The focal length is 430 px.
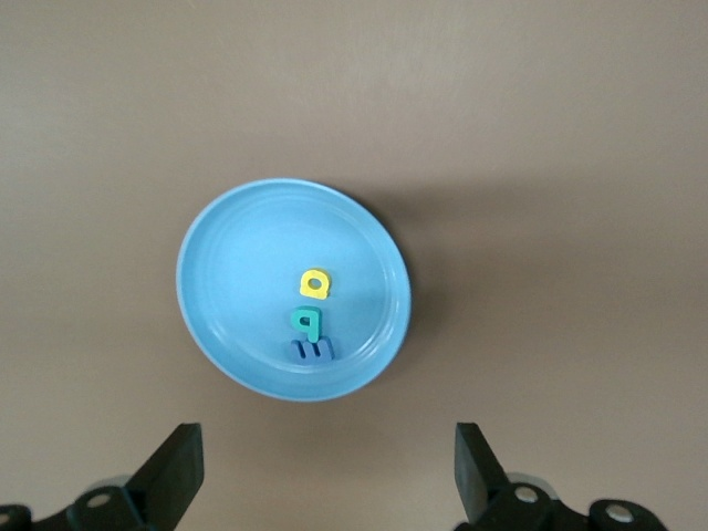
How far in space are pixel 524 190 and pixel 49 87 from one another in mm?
390

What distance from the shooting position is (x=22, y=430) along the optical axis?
0.467 metres

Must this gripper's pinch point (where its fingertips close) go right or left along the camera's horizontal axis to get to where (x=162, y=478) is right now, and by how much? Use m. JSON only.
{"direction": "left", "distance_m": 0.044}

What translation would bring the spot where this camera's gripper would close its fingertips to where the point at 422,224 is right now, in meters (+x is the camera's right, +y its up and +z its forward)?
(0.063, 0.100, 0.183)

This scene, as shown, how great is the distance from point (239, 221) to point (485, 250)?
0.202 m

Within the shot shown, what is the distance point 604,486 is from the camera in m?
0.407

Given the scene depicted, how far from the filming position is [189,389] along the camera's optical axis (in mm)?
425

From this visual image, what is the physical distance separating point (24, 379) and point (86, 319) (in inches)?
4.48

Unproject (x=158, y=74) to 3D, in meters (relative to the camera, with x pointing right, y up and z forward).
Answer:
(-0.155, 0.153, 0.333)

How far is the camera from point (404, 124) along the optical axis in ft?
1.065

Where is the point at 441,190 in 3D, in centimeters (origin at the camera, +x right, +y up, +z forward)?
(6.6, 6.3, 33.7)

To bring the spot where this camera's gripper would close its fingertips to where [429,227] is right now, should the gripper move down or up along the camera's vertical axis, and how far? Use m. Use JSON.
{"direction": "up", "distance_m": 0.097}

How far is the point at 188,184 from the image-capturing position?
1.175ft

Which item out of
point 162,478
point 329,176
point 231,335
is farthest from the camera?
point 231,335

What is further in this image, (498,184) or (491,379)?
(491,379)

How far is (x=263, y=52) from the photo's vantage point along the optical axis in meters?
0.319

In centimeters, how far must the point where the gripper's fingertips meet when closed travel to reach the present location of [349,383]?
21.3

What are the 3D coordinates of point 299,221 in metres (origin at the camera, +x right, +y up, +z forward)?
(-0.047, 0.040, 0.349)

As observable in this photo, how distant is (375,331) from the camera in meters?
0.367

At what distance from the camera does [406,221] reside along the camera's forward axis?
34.8 cm

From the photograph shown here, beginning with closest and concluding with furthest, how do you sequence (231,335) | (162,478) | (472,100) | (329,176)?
(162,478)
(472,100)
(329,176)
(231,335)

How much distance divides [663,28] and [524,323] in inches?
9.11

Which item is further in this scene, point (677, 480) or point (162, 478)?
point (677, 480)

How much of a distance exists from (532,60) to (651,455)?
1.189 ft

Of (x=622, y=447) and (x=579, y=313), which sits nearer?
(x=579, y=313)

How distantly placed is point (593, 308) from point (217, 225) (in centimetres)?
31.8

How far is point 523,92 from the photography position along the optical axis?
309 mm
